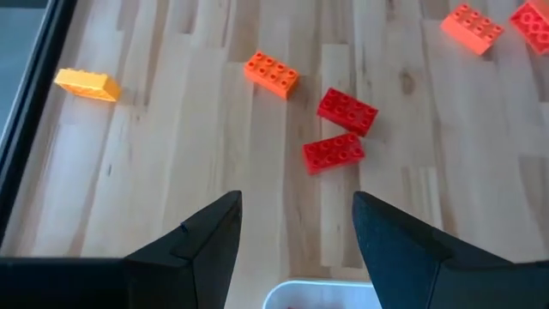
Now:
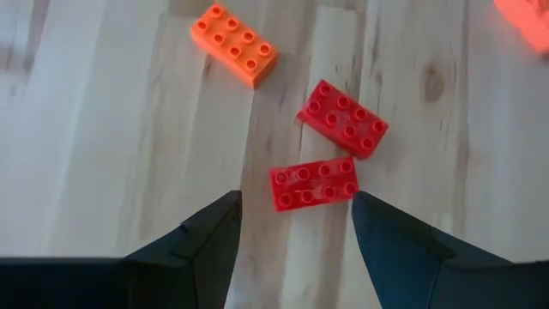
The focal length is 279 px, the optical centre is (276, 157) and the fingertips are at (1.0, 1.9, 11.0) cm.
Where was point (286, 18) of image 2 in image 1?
[302, 54]
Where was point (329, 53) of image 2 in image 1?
[333, 73]
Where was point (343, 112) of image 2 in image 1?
[346, 105]
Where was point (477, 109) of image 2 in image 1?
[442, 96]
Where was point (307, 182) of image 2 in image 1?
[328, 150]
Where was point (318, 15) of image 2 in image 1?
[323, 50]
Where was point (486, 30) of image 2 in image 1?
[439, 45]
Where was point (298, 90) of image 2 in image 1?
[315, 97]
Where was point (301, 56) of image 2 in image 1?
[315, 76]
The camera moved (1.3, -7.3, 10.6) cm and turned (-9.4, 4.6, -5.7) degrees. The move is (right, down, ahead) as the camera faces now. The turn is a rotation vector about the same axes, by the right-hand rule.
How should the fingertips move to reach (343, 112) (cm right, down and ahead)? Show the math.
Same point in image 1: (346, 105)
Lens distortion: small
Corrected for the turn = (346, 105) rotated by (9.4, -4.6, 5.7) degrees = (332, 64)
Shift in y = 64 - 112 = -48 px
Pixels from centre = 64 - 157 = -93 px
Depth = (focal length × move down - pixels from centre × move ahead) / shift = (279 × (-7.3) - (-93) × 10.6) / (-48) = (-2036.7 - (-985.8)) / (-48) = -1050.9 / (-48) = 21.9 cm
Right of the camera = (x - centre x) × depth / focal length = (343 - 276) × 21.9 / 279 = 5.3 cm
Down from the camera = (y - centre y) × depth / focal length = (112 - 157) × 21.9 / 279 = -3.5 cm
Offset = (right, down, depth) - fingertips = (5.3, -3.5, 21.9) - (1.0, 1.9, 11.0) = (4.3, -5.4, 10.9) cm
Is that point where the fingertips would close? no
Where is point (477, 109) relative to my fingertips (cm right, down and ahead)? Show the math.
Same point in image 1: (442, 96)
Lens distortion: small
Corrected for the turn = (442, 96) rotated by (9.4, -4.6, 5.7) degrees = (427, 66)
Shift in x = 427 - 477 = -50 px
Pixels from centre = 427 - 276 = 151 px
Depth = (focal length × move right - pixels from centre × move ahead) / shift = (279 × 1.3 - 151 × 10.6) / (-50) = (362.7 - 1600.6) / (-50) = -1237.9 / (-50) = 24.8 cm
Right of the camera ≈ 18.1 cm
Down from the camera ≈ -4.3 cm
Offset = (right, down, depth) - fingertips = (18.1, -4.3, 24.8) - (1.0, 1.9, 11.0) = (17.1, -6.2, 13.8) cm
Is that point where the fingertips would close? no
